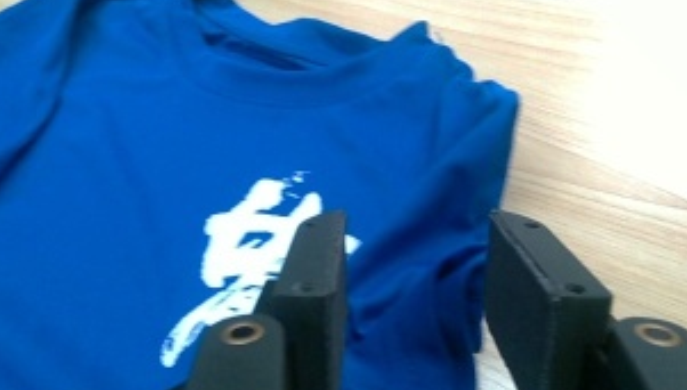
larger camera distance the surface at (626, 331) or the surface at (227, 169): The surface at (227, 169).
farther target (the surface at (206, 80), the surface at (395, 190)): The surface at (206, 80).
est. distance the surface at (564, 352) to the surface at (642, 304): 9.6 centimeters.
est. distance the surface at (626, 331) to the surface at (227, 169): 16.0 centimeters.
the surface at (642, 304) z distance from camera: 14.4 centimeters.
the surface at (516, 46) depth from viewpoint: 22.9 centimeters.
